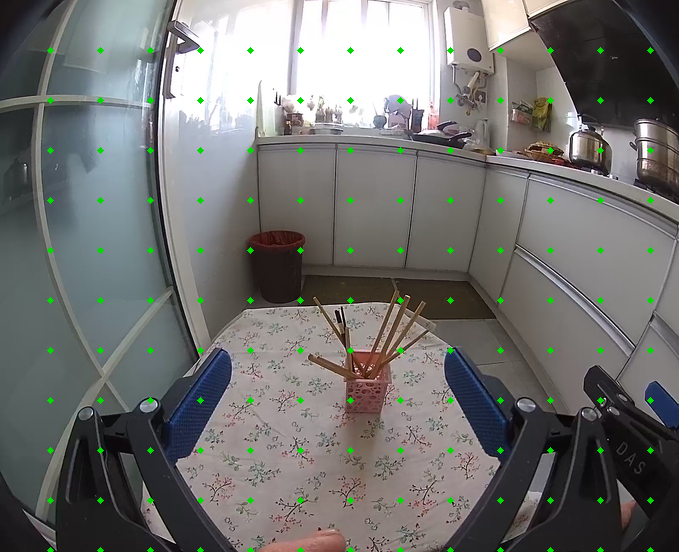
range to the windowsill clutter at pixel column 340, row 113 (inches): 62.6
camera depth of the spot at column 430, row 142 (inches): 50.2
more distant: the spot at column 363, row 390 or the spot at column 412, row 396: spot at column 412, row 396
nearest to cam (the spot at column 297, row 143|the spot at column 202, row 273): spot at column 202, row 273
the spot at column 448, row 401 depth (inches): 17.9
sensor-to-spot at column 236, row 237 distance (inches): 41.5
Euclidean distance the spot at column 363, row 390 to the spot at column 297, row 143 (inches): 45.6
